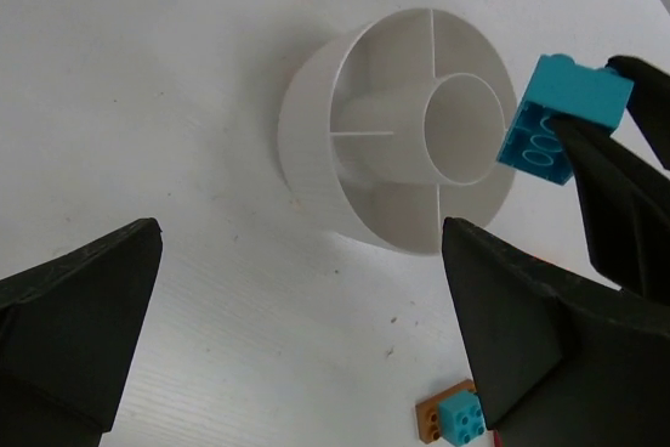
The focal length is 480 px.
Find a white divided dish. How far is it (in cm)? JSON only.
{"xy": [398, 112], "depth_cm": 26.6}
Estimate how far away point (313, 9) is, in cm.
35.0
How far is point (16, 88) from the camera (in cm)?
26.4
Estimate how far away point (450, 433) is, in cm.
39.3
